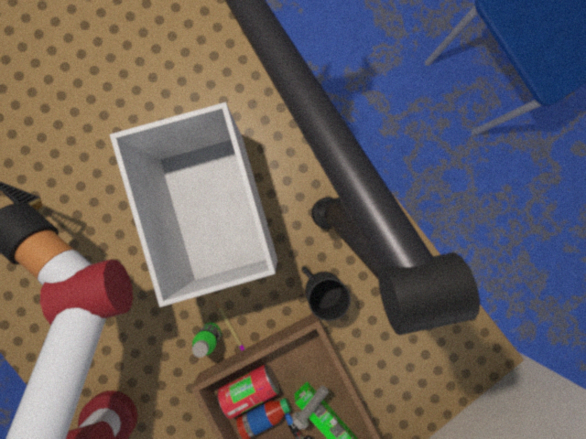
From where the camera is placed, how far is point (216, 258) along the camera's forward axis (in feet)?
2.695

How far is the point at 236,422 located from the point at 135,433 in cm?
24.0

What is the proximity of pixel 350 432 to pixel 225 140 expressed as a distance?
0.714 meters

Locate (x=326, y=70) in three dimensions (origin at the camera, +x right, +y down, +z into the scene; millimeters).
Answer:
(151, -671, 1626)

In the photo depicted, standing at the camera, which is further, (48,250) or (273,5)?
(273,5)

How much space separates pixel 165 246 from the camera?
27.12 inches

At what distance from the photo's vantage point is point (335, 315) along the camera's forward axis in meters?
0.752

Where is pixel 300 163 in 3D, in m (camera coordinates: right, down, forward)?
(0.018, -0.130, 0.829)

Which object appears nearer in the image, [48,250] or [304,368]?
[48,250]

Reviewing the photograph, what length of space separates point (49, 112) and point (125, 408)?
680 mm

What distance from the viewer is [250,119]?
0.827 meters

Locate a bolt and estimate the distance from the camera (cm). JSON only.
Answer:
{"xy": [309, 408], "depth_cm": 76.1}

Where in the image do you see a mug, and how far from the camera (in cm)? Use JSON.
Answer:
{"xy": [326, 295], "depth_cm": 82.6}

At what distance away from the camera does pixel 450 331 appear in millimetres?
837

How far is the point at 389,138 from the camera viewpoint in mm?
1632

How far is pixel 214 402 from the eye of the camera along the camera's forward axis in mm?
794

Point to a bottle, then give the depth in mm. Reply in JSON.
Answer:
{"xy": [262, 418], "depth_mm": 776}

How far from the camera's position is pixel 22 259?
56.2 cm

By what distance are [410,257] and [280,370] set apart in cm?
64.2
